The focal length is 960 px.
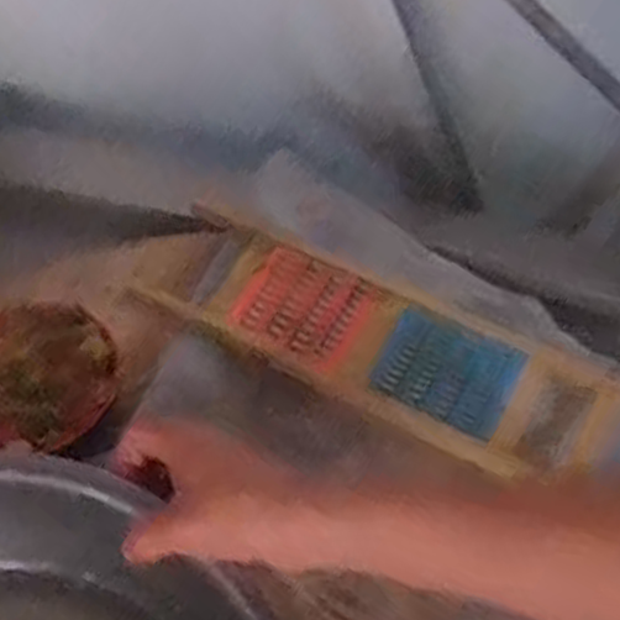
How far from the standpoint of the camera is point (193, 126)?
923mm

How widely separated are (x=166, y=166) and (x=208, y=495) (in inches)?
22.14

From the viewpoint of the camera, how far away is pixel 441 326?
66.9 centimetres

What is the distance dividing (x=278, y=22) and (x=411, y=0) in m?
0.132

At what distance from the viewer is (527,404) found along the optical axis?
664 mm

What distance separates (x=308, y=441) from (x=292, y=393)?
34mm

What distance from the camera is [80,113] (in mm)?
936

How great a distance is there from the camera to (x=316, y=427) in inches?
25.35

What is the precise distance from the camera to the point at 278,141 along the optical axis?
908 mm

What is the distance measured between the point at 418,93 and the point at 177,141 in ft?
0.876

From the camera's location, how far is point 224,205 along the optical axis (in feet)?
2.356

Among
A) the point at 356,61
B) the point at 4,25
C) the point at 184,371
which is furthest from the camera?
the point at 4,25

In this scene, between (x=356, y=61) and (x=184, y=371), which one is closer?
(x=184, y=371)

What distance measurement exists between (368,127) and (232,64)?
0.134 metres

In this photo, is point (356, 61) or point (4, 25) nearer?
point (356, 61)

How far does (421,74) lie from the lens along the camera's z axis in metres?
0.763

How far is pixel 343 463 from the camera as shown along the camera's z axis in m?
0.640

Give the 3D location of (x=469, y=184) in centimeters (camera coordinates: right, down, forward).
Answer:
(14.2, -11.2, 85.5)

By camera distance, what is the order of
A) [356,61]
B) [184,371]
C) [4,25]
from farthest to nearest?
[4,25]
[356,61]
[184,371]

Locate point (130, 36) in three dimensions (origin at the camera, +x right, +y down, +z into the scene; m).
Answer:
(-0.162, -0.247, 0.863)

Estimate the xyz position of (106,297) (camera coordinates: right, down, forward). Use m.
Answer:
(-0.153, -0.010, 0.717)

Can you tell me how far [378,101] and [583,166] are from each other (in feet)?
0.589
